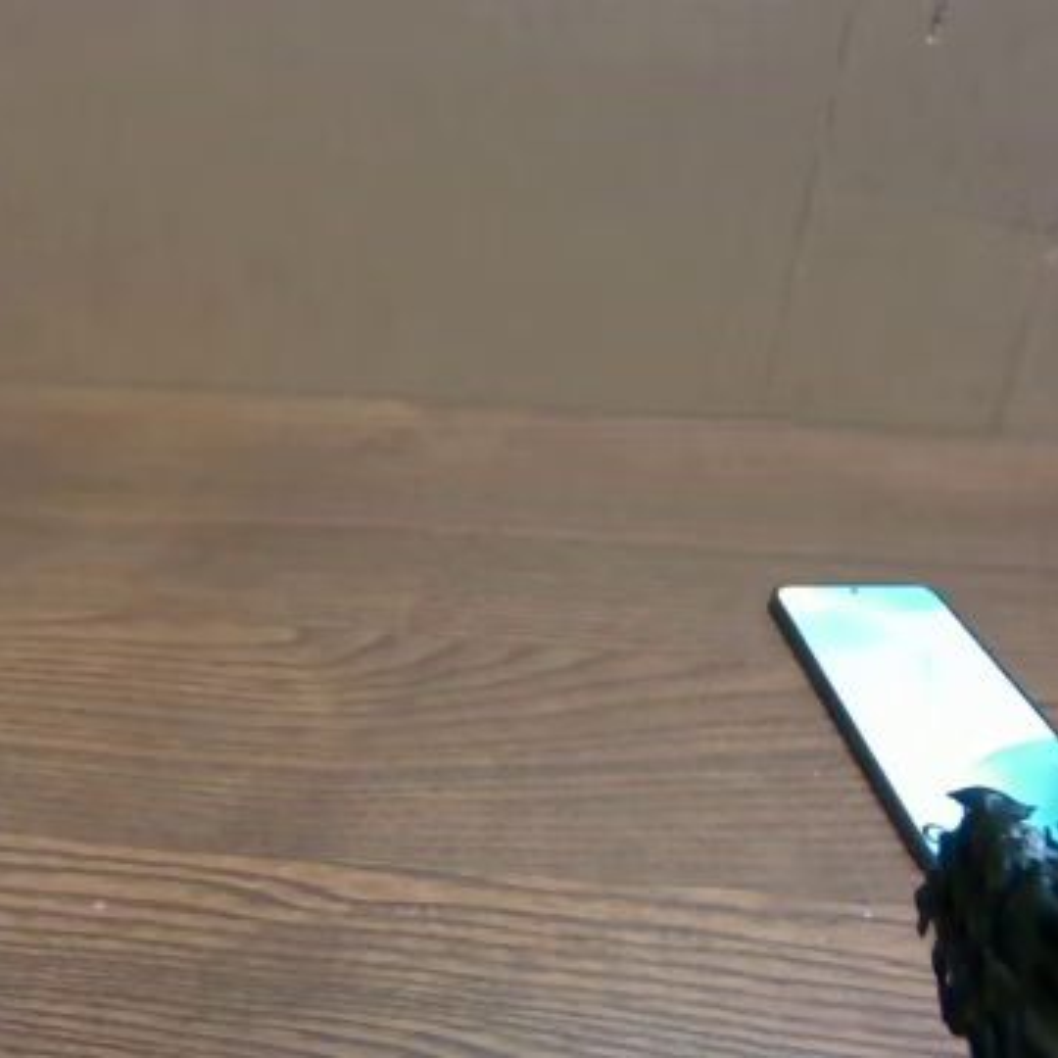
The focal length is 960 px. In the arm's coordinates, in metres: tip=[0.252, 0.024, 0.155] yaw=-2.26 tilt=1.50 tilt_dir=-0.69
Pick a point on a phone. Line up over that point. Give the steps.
Phone: at (947, 733)
Where the gripper would land: below the image
Gap right in the image ≈ 0.198 m
Gap up in the image ≈ 0.195 m
Image right, in the arm's axes = (cos(yaw), sin(yaw)) = (cos(-2.26), sin(-2.26)) = (-0.636, -0.772)
Image up, in the arm's axes = (-sin(yaw), cos(yaw)) = (0.772, -0.636)
Move = gap right × image right + gap up × image up = 0.198 × (-0.636, -0.772) + 0.195 × (0.772, -0.636) = (0.025, -0.277) m
New position = tip + move = (0.252, 0.024) + (0.025, -0.277) = (0.277, -0.253) m
Length of the move = √(0.025² + (-0.277)²) = 0.278 m
Lined up before the move (within 0.02 m)? 0.278 ≥ 0.02, so no
